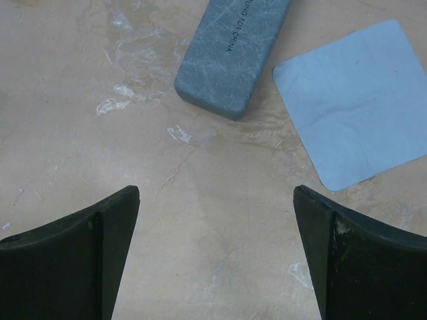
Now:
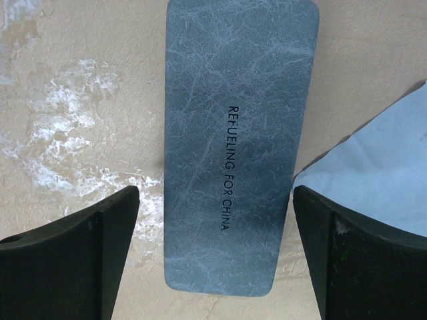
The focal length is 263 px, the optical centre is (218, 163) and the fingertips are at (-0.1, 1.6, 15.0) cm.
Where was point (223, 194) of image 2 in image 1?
[235, 28]
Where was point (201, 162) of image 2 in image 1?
[229, 6]
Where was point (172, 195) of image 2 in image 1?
[206, 20]
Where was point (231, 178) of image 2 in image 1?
[243, 20]
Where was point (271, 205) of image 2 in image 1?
[260, 42]
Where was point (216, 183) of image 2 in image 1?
[233, 21]
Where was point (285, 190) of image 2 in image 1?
[270, 35]
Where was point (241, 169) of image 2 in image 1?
[250, 17]
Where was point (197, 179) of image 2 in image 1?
[223, 15]
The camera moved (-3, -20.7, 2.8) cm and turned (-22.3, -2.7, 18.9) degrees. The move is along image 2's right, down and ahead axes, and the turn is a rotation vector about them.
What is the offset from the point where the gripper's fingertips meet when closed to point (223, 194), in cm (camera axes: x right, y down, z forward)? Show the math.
Match in image 1: (235, 28)
Lens distortion: small
Without the rotation = (235, 28) rotated by (22.3, 2.7, -18.9) degrees = (174, -142)
Parallax in y = -142 - 194 = -336 px
Pixels from centre = -142 - 163 = -305 px
Depth = (focal length * move down - pixels from centre * move ahead) / parallax = (263 * (-20.7) - (-305) * 2.8) / (-336) = (-5444.1 - (-854)) / (-336) = -4590.1 / (-336) = 13.7 cm
Right of the camera = (x - centre x) * depth / focal length = (223 - 218) * 13.7 / 263 = 0.3 cm
Down from the camera = (y - centre y) * depth / focal length = (194 - 163) * 13.7 / 263 = 1.6 cm
Offset = (right, down, depth) - fingertips = (0.3, 1.6, 13.7) - (-0.1, 1.6, 15.0) = (0.4, 0.0, -1.3) cm
Would the fingertips close on that exact spot? yes
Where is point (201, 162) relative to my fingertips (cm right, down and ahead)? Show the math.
Match in image 1: (229, 6)
Lens distortion: small
Without the rotation = (229, 6) rotated by (22.3, 2.7, -18.9) degrees = (154, -179)
Parallax in y = -179 - 162 = -341 px
Pixels from centre = -179 - 163 = -342 px
Depth = (focal length * move down - pixels from centre * move ahead) / parallax = (263 * (-20.7) - (-342) * 2.8) / (-341) = (-5444.1 - (-957.6)) / (-341) = -4486.5 / (-341) = 13.2 cm
Right of the camera = (x - centre x) * depth / focal length = (201 - 218) * 13.2 / 263 = -0.9 cm
Down from the camera = (y - centre y) * depth / focal length = (162 - 163) * 13.2 / 263 = -0.1 cm
Offset = (right, down, depth) - fingertips = (-0.9, -0.1, 13.2) - (-0.1, 1.6, 15.0) = (-0.8, -1.7, -1.8) cm
Would the fingertips close on that exact spot? no
